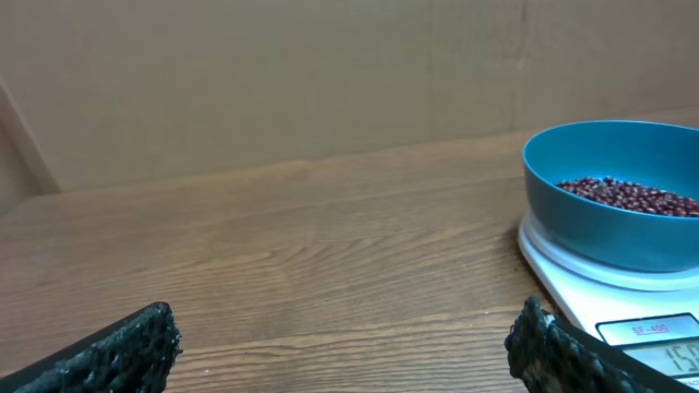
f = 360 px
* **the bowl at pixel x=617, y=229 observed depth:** 23.6 cm
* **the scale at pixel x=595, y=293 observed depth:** 26.9 cm
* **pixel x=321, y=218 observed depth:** 44.7 cm
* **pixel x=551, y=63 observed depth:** 57.0 cm
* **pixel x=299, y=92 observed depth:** 56.6 cm
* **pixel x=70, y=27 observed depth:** 50.1 cm
